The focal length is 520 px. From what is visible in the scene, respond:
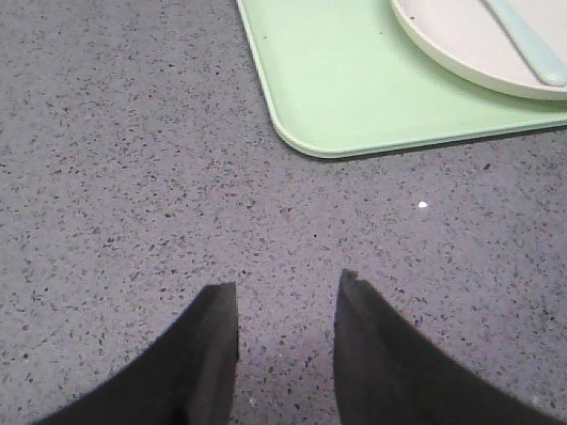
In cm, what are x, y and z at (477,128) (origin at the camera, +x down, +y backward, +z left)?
(-5.1, -31.8, -11.8)

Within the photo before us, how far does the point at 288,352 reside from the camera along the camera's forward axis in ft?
0.821

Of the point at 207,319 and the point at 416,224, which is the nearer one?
the point at 207,319

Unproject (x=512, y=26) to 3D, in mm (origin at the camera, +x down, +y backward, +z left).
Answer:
(-135, -377, -165)

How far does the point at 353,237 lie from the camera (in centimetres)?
28.6

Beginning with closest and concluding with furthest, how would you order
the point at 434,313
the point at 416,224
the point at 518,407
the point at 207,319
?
the point at 518,407, the point at 207,319, the point at 434,313, the point at 416,224

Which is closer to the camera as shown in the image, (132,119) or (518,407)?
(518,407)

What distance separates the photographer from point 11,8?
0.364 m

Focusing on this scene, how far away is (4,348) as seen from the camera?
241 millimetres

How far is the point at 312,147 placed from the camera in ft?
0.983

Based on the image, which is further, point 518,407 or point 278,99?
point 278,99

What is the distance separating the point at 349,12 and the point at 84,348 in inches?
11.52

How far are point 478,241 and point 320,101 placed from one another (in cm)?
13.0

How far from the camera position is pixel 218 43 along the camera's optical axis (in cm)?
36.2

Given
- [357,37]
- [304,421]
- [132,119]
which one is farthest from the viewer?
[357,37]

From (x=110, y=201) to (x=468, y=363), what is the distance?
0.201 meters

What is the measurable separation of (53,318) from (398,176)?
20.0 cm

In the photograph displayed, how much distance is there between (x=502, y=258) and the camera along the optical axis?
0.936 ft

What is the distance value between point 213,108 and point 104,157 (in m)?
0.073

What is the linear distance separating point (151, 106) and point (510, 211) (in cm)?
22.5

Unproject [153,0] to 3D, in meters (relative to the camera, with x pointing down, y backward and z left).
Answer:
(-0.155, -0.380, 0.095)

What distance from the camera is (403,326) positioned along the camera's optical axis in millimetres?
94

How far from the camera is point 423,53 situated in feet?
1.213
